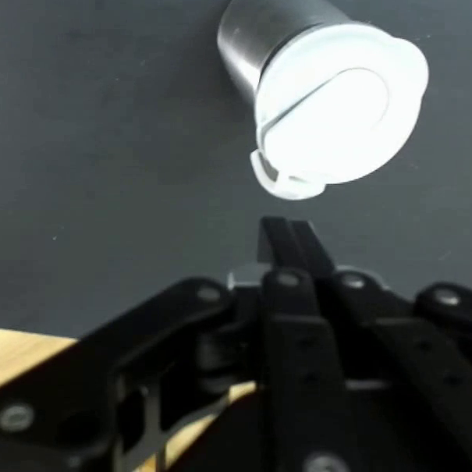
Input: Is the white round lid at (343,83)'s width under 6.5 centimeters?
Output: Nope
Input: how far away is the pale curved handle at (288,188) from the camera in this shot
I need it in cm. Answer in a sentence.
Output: From the viewpoint of this photo, the pale curved handle at (288,188) is 34.8 centimeters away.
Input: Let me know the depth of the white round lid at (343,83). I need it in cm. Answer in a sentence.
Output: Seen from the camera, the white round lid at (343,83) lies at a depth of 29.3 centimeters.
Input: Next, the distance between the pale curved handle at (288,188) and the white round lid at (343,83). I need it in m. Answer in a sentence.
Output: Between the pale curved handle at (288,188) and the white round lid at (343,83), the distance is 0.079 meters.
